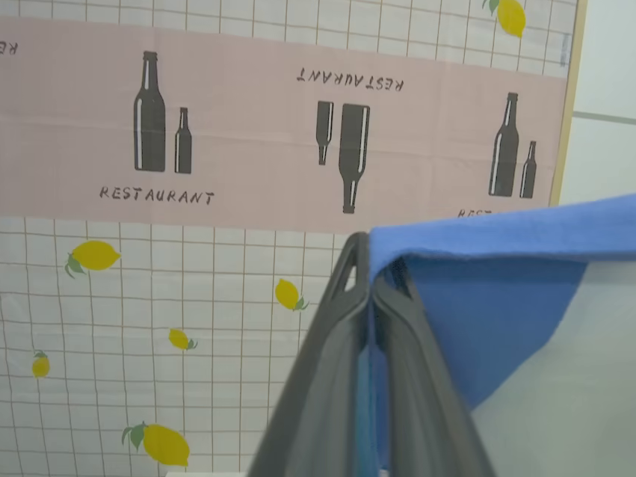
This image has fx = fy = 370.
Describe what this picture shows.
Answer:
A gripper holds some fabric above a surface covered with a printed pattern of lemons, bottles and the word RESTAURANT.
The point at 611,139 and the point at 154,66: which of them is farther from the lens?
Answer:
The point at 611,139.
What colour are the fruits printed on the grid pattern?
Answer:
The printed fruits are yellow.
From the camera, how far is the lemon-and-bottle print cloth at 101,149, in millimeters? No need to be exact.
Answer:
581 millimeters.
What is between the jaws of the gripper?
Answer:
A piece of blue fabric is between the gripper's jaws.
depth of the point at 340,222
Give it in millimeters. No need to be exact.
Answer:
624 millimeters.
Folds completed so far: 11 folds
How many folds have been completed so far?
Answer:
11 folds
